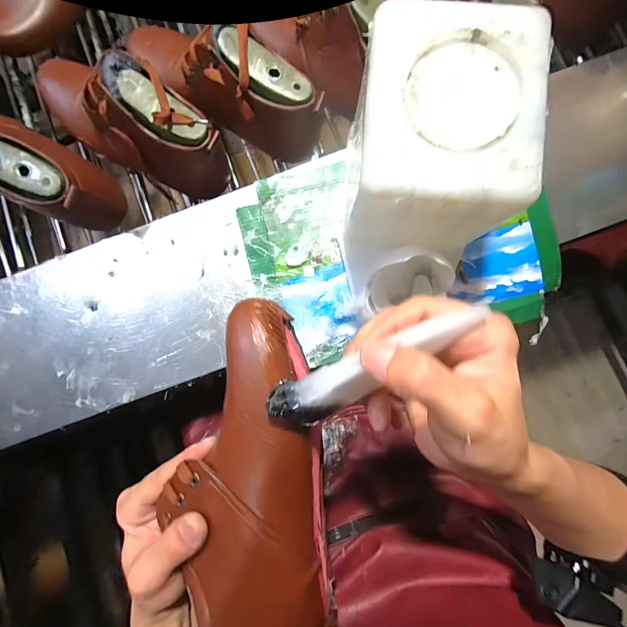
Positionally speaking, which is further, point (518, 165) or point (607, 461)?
point (607, 461)

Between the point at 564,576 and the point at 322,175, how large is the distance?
44.1 centimetres

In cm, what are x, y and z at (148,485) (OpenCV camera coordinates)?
(-13.6, 14.2, 25.0)

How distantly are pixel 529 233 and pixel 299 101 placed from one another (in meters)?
0.313

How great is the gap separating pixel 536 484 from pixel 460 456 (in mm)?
65

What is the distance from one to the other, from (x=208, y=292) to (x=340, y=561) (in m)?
0.343

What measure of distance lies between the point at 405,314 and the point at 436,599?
0.967ft

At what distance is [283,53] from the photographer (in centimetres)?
40.4

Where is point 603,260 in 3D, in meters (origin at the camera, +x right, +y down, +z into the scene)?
(0.855, -0.155, 0.894)

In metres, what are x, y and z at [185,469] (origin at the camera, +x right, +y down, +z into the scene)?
(-0.096, 0.117, 0.227)

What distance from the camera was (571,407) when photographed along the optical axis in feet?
3.480

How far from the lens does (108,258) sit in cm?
39.9

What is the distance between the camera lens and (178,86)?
38.0 centimetres

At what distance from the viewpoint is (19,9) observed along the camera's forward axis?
44.3cm

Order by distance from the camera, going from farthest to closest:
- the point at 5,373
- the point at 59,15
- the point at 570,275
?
the point at 570,275, the point at 59,15, the point at 5,373

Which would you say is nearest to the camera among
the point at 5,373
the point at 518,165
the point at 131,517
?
the point at 518,165

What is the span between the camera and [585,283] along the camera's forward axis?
950mm

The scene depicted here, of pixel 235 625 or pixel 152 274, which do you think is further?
pixel 152 274

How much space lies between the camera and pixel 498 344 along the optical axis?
0.551 feet

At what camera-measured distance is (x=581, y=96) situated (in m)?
0.737

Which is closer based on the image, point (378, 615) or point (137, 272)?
point (378, 615)

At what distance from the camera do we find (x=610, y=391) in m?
1.071

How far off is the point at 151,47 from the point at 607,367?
1508 millimetres
